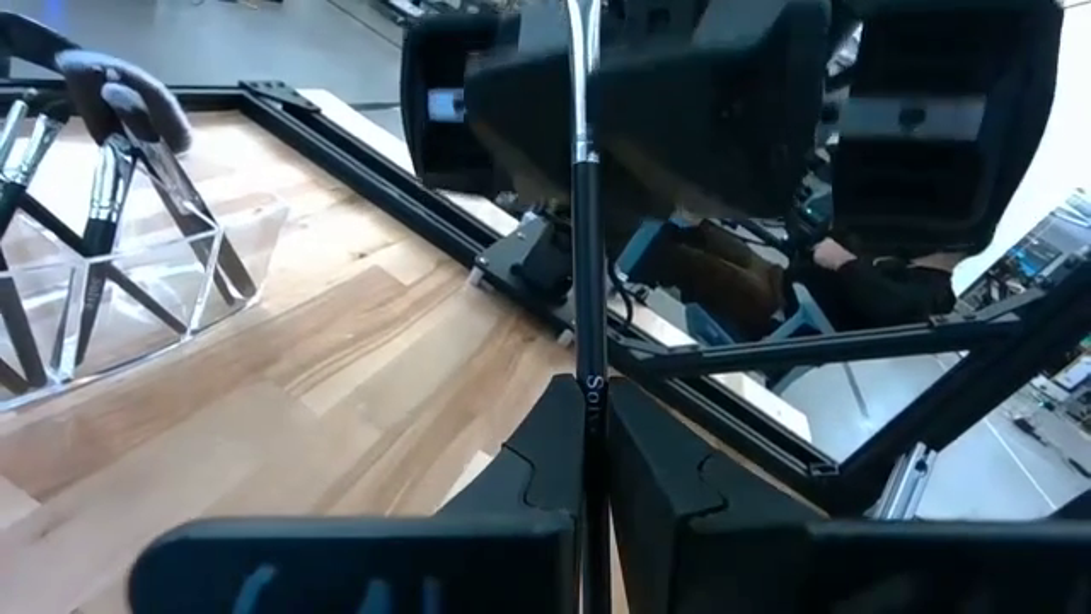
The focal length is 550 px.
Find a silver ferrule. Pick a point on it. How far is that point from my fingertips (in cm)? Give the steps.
Where the fingertips would meet: pixel (600, 408), depth ≈ 11.0 cm
Silver ferrule: pixel (111, 185), depth ≈ 27.1 cm
Ahead = object depth − fingertip depth = 27.1 − 11.0 = 16.1 cm
Right of the fingertips ≈ -22.7 cm
Down from the fingertips ≈ -8.2 cm
Distance = √(ahead² + right² + down²) = √(16.1² + (-22.7)² + (-8.2)²) = 29.0 cm
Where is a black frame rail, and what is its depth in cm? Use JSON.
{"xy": [1010, 343], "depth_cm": 43.7}
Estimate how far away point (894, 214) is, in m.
0.153
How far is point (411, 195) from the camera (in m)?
0.589
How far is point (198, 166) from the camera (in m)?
0.458
